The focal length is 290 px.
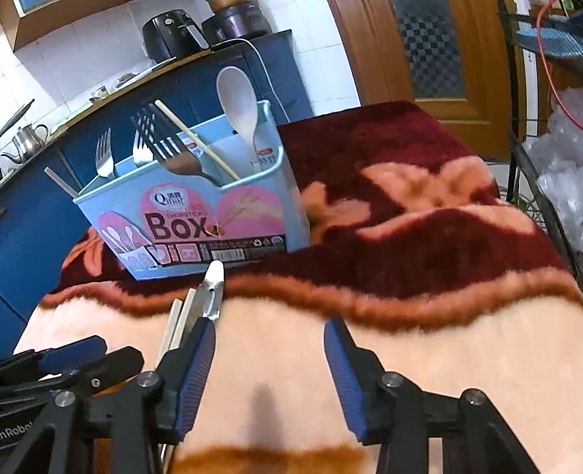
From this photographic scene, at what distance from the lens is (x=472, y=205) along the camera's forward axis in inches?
7.88

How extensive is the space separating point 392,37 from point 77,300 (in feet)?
4.54

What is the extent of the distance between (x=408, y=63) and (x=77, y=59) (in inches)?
58.06

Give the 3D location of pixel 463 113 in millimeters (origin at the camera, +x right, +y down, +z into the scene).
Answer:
(801, -570, 1099)

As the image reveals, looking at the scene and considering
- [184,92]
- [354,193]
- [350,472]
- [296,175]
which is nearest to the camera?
[350,472]

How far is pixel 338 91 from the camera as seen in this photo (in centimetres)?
139.7

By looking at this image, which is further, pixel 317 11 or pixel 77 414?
pixel 317 11

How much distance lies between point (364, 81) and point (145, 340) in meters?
1.38

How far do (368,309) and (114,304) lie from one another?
0.765 feet

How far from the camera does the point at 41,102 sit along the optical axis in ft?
2.57

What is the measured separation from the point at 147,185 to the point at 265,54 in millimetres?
1271

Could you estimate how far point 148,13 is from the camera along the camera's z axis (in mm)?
1071

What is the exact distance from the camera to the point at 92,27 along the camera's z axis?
2.836 ft

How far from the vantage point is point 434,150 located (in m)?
0.28

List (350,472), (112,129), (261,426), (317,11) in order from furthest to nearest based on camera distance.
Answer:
(317,11) > (112,129) > (261,426) > (350,472)

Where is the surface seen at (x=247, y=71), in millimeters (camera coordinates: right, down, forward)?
(-171, -706, 1093)

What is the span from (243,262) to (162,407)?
0.569 ft

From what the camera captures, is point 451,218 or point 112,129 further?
point 112,129

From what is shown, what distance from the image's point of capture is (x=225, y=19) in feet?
3.59

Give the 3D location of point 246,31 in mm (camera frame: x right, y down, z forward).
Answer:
(-190, -986, 1139)

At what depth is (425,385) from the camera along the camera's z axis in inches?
4.69

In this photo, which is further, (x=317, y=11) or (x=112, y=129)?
(x=317, y=11)

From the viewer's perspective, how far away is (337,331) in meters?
0.11
